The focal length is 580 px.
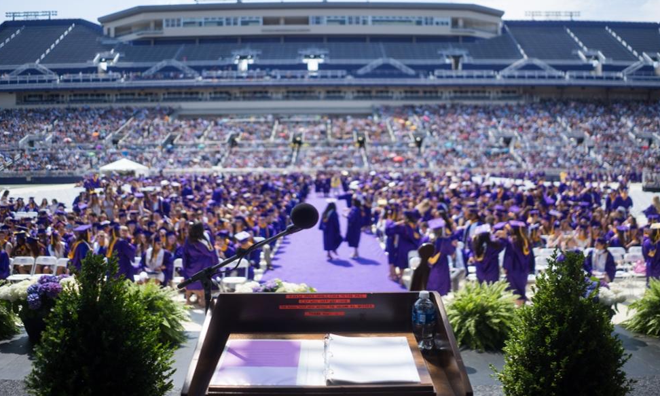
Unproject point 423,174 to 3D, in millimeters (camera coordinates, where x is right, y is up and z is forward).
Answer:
(5724, 1415, 35298)

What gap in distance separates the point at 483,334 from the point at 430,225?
4015 mm

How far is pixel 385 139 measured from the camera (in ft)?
154

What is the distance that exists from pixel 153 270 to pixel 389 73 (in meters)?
50.0

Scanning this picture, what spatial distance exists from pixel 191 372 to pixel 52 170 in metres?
40.5

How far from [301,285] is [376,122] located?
4593 centimetres

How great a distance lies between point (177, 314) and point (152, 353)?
3.05 metres

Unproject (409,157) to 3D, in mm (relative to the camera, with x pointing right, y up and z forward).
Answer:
(5820, 2997, 42360)

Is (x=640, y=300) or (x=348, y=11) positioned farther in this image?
(x=348, y=11)

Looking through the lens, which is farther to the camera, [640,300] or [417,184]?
[417,184]

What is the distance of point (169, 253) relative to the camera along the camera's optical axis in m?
10.2

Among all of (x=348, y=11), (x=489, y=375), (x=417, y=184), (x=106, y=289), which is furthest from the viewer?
(x=348, y=11)

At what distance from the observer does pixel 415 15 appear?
6609 cm

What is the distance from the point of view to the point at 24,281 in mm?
6517

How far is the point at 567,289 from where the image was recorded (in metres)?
3.27

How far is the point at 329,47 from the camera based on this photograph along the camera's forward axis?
63.6m

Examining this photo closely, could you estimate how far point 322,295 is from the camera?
10.1ft

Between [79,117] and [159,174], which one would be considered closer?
[159,174]

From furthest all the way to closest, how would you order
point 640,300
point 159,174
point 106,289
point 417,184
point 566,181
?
point 159,174 > point 566,181 > point 417,184 > point 640,300 > point 106,289

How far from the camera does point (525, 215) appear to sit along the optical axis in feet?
48.3

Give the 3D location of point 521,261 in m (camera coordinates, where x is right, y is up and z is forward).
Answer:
(2.84, -0.95, 8.54)

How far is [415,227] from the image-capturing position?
37.2 ft

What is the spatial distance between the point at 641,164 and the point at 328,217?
33.2m
